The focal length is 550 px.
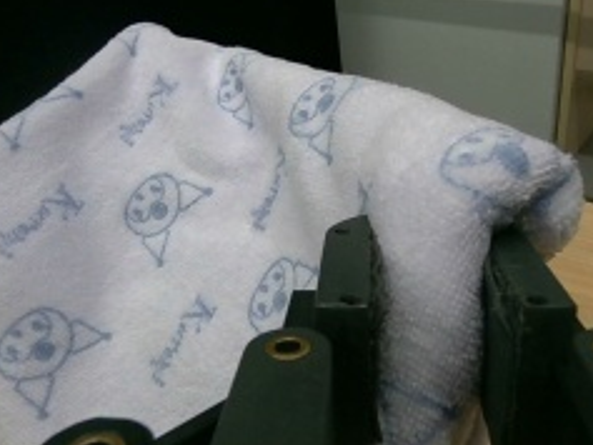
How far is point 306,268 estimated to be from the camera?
13.3 centimetres

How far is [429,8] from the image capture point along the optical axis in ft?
4.69

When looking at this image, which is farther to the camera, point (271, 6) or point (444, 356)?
point (271, 6)

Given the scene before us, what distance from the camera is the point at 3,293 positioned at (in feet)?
0.56

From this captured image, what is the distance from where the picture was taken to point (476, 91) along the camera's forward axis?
1.48 m

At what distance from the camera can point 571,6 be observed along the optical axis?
1.23 m

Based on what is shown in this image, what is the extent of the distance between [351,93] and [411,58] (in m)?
1.51

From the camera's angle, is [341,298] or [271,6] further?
[271,6]

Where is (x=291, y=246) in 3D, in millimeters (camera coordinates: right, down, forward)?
(-1, 6, 141)

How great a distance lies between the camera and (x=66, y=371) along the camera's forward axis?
0.513 ft

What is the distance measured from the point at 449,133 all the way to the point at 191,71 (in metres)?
0.12

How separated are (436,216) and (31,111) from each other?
0.490ft

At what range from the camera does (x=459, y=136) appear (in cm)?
9.2

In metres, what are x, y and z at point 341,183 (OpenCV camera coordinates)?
(0.011, -0.009, 0.125)

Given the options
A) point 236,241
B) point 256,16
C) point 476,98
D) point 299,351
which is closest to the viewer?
point 299,351

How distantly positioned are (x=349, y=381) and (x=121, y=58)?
155mm

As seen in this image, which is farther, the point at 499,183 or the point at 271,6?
the point at 271,6

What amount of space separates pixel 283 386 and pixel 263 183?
0.10 meters

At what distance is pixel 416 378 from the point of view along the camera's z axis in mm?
86

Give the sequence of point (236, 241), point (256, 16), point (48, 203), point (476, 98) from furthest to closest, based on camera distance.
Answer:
point (476, 98) → point (256, 16) → point (48, 203) → point (236, 241)

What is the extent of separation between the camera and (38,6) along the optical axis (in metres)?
0.95

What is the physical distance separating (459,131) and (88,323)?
120 millimetres

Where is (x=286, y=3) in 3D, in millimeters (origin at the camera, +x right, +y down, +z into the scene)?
(-19, -512, 1288)
